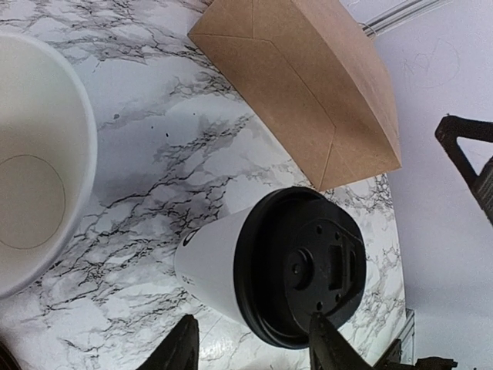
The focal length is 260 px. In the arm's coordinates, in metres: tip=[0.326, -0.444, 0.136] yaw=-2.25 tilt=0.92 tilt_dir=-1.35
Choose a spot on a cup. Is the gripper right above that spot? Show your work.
Cup: at (48, 140)
Where the gripper would land: (154, 288)
Error right in the image: about -0.088 m
Error up in the image: about 0.083 m
Image right, in the arm's axes = (cos(yaw), sin(yaw)) = (cos(-2.25), sin(-2.25)) = (-0.628, -0.778)
Image up, in the arm's axes = (-sin(yaw), cos(yaw)) = (0.778, -0.628)
Move = error right * image right + error up * image up = -0.088 * (-0.628, -0.778) + 0.083 * (0.778, -0.628) = (0.120, 0.016) m
New position = tip + move = (0.326, -0.444) + (0.120, 0.016) = (0.446, -0.428) m
Distance to move = sqrt(0.120^2 + 0.016^2) = 0.121 m
Lined up (within 0.02 m)? 0.121 >= 0.02, so no
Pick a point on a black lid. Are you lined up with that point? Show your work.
Black lid: at (300, 260)
Where the gripper would land: (154, 288)
Error right in the image: about 0.028 m
Error up in the image: about 0.025 m
Image right, in the arm's axes = (cos(yaw), sin(yaw)) = (cos(-2.25), sin(-2.25)) = (-0.628, -0.778)
Image up, in the arm's axes = (-sin(yaw), cos(yaw)) = (0.778, -0.628)
Move = error right * image right + error up * image up = 0.028 * (-0.628, -0.778) + 0.025 * (0.778, -0.628) = (0.002, -0.037) m
New position = tip + move = (0.326, -0.444) + (0.002, -0.037) = (0.328, -0.481) m
Distance to move = sqrt(0.002^2 + (-0.037)^2) = 0.037 m
Lined up (within 0.02 m)? 0.037 >= 0.02, so no
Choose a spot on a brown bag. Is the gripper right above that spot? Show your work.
Brown bag: at (298, 58)
Where the gripper would land: (154, 288)
Error right in the image: about 0.090 m
Error up in the image: about 0.205 m
Image right, in the arm's axes = (cos(yaw), sin(yaw)) = (cos(-2.25), sin(-2.25)) = (-0.628, -0.778)
Image up, in the arm's axes = (-sin(yaw), cos(yaw)) = (0.778, -0.628)
Move = error right * image right + error up * image up = 0.090 * (-0.628, -0.778) + 0.205 * (0.778, -0.628) = (0.103, -0.199) m
New position = tip + move = (0.326, -0.444) + (0.103, -0.199) = (0.429, -0.643) m
Distance to move = sqrt(0.103^2 + (-0.199)^2) = 0.224 m
Lined up (within 0.02 m)? 0.224 >= 0.02, so no
